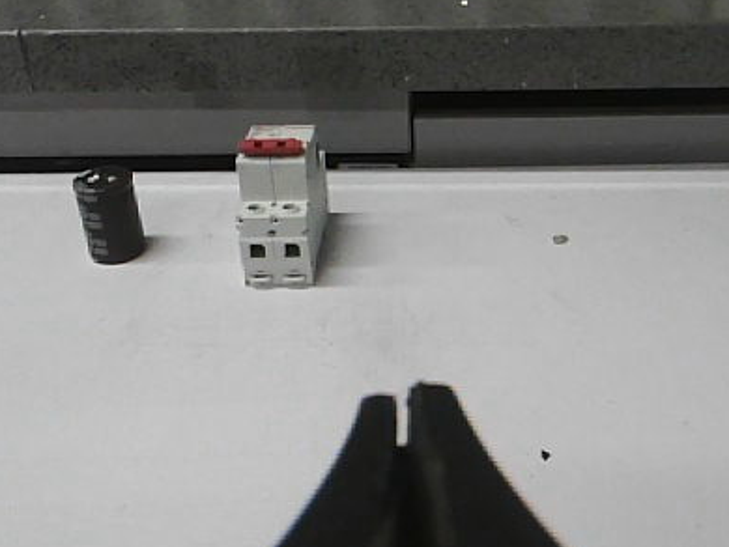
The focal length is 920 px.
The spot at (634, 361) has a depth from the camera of 0.411 m.
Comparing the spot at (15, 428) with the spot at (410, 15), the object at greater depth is the spot at (410, 15).
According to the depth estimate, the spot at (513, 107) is 0.580 m from the camera.
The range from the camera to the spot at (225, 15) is 0.559 m.
